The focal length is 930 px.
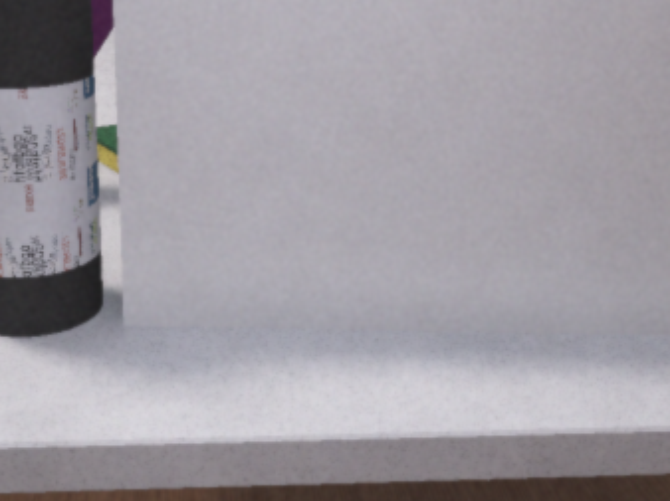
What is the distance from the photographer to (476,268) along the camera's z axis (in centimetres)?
58.2

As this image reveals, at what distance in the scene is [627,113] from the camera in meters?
0.550

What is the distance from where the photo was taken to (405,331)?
0.595 metres

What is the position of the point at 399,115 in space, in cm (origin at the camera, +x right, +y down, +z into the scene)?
(3.8, -7.9, 54.2)

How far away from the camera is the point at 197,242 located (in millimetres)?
566

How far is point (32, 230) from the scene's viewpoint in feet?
1.771

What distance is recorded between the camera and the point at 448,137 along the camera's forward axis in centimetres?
54.9

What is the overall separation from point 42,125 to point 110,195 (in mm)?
294

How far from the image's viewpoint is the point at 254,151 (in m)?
0.546

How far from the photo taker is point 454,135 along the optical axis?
549 millimetres

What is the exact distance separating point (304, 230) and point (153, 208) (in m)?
0.092

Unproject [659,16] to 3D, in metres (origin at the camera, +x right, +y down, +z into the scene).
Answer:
(0.184, -0.133, 0.529)

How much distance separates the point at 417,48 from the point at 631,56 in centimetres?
12.3
